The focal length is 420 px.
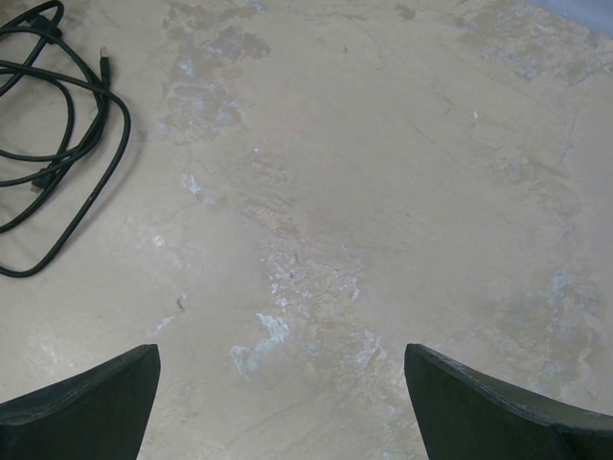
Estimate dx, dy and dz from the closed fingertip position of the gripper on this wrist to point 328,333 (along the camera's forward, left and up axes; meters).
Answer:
(0.219, -0.027, -0.052)

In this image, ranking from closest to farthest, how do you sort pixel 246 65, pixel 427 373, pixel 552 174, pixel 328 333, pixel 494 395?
pixel 494 395 < pixel 427 373 < pixel 328 333 < pixel 552 174 < pixel 246 65

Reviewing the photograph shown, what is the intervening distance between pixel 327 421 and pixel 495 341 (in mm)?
159

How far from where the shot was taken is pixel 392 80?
0.424 m

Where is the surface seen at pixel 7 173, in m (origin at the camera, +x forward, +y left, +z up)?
(0.409, 0.307, 0.058)

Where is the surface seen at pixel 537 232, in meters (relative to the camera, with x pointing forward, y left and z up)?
(0.383, -0.209, -0.002)

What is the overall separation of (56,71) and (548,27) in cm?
52.0

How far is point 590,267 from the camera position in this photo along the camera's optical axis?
37.4cm

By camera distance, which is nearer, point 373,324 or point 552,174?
point 373,324

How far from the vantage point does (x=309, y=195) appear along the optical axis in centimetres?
39.6

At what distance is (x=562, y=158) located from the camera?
400 millimetres

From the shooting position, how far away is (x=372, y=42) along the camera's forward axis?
0.435 meters

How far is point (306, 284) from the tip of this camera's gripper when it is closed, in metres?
0.230

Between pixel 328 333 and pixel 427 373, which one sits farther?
pixel 328 333

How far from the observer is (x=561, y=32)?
0.433 meters

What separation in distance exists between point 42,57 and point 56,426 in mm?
497

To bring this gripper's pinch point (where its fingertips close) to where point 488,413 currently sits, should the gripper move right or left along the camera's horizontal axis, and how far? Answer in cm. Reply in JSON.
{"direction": "right", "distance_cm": 4.7}

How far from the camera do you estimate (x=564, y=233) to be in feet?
1.253

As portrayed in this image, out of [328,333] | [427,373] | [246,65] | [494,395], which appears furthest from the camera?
[246,65]

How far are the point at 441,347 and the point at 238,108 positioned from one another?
29.6 cm

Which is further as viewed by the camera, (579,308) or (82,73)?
(82,73)

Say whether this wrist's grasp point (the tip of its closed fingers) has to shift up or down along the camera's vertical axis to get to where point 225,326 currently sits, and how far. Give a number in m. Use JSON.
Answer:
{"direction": "down", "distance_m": 0.048}

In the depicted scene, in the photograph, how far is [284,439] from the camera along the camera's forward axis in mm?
344

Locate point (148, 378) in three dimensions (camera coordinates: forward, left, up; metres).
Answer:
(0.127, 0.049, -0.046)

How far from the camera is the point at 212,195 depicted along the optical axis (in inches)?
15.67

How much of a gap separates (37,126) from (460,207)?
1.422ft

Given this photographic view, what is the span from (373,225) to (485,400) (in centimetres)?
30.2
